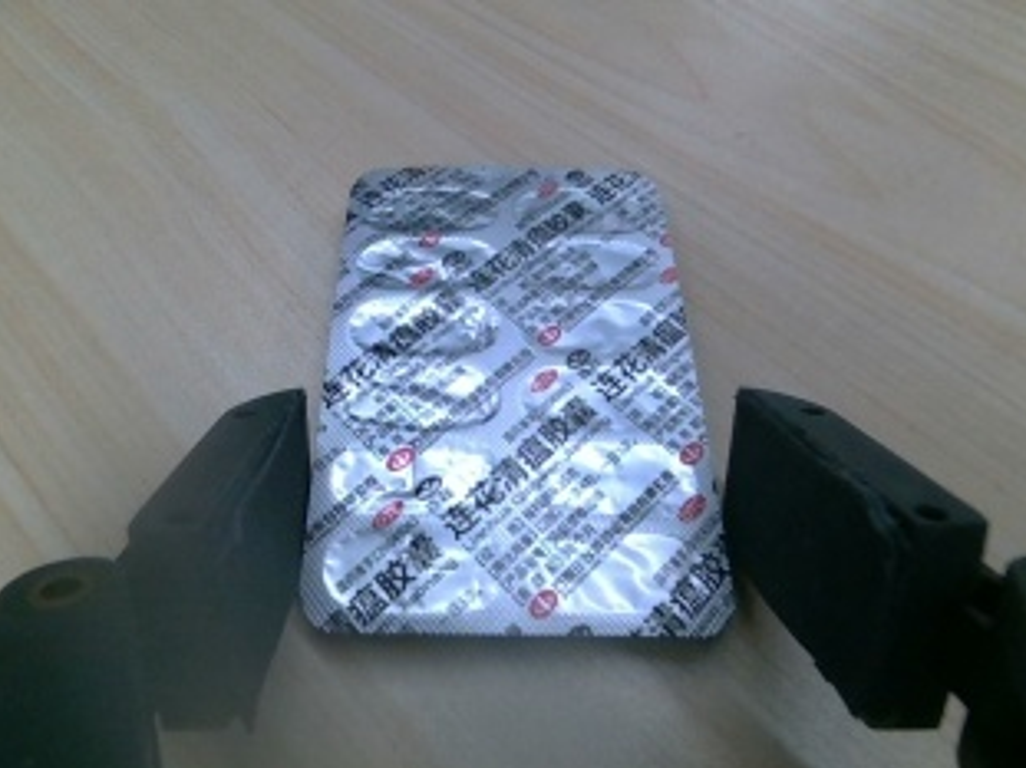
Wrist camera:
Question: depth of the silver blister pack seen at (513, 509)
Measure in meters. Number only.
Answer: 0.088

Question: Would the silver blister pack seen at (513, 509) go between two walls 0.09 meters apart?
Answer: yes

